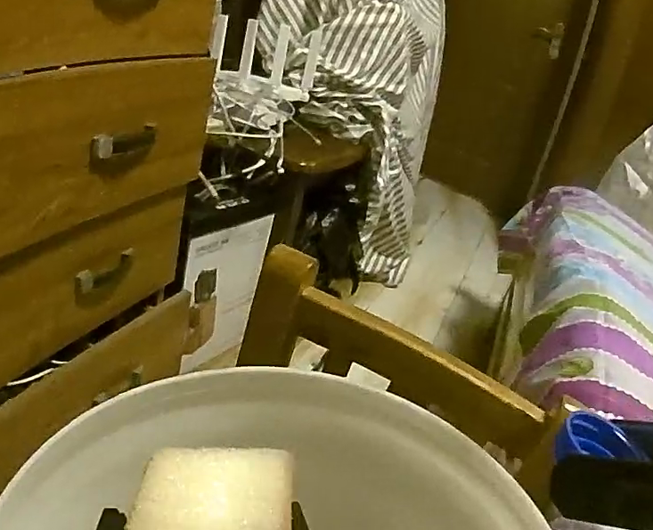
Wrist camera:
<question>Compared to the surface at (x=76, y=387), how much farther from the lens is the surface at (x=605, y=230) in centimetres? Answer in a sentence.</question>
<answer>The distance from the camera to the surface at (x=605, y=230) exceeds that to the surface at (x=76, y=387) by 30.6 cm.</answer>
<question>Checking: how far is the surface at (x=338, y=275) from my camera right now in centimetres? Answer in a sentence.</question>
<answer>The depth of the surface at (x=338, y=275) is 130.3 cm.</answer>
<question>What is the depth value of the surface at (x=175, y=97) in centimetres? Answer in a sentence.</question>
<answer>From where the picture was taken, the surface at (x=175, y=97) is about 65.3 cm away.</answer>
<question>I need to know: is the surface at (x=199, y=484) over 5.1 cm from the camera? Return a boolean.</question>
<answer>True</answer>
<question>Which one is closer up, the surface at (x=422, y=262) or the surface at (x=531, y=58)? Answer in a sentence.</question>
<answer>In the depth comparison of the surface at (x=422, y=262) and the surface at (x=531, y=58), the closer one is the surface at (x=422, y=262).</answer>
